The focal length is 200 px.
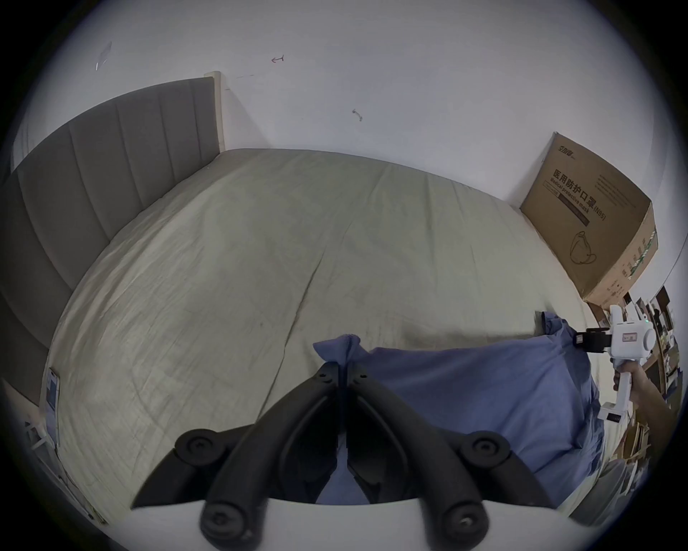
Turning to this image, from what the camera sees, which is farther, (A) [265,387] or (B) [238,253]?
(B) [238,253]

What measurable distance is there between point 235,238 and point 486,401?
453mm

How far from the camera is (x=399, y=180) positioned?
0.591 m

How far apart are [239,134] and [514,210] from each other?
1.312m

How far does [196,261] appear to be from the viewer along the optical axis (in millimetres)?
275

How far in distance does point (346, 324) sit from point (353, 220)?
22.5cm

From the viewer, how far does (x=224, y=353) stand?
19.7cm

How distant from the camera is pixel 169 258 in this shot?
270 millimetres

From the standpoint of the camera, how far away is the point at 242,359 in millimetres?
197

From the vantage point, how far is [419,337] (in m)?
0.245

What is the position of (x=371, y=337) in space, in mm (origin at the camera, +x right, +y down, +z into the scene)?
(33, 73, 238)

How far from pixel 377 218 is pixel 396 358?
291 millimetres

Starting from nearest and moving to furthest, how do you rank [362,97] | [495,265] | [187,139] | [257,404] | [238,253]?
[257,404], [238,253], [495,265], [187,139], [362,97]

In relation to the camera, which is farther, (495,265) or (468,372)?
(495,265)

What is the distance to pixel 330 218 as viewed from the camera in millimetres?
389

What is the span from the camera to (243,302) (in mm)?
244

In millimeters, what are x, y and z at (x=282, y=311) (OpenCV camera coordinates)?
(-77, 43, 245)

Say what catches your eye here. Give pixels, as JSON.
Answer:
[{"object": "cardboard box", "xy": [592, 231]}, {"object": "grey padded headboard", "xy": [93, 178]}]
